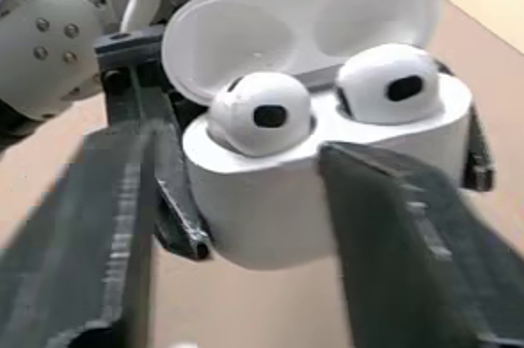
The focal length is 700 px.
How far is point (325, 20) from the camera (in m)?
0.13
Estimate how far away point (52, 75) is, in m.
0.28
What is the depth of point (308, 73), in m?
0.14
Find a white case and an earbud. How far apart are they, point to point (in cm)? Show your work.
White case: at (297, 25), depth ≈ 13.3 cm
Earbud: at (262, 114), depth ≈ 12.3 cm
Gap in the image plane ≈ 1.8 cm
Depth gap = 13.3 - 12.3 = 1.0 cm
Straight-line distance = sqrt(gap in the image plane^2 + depth gap^2) = sqrt(1.8^2 + 1.0^2) = 2.1 cm
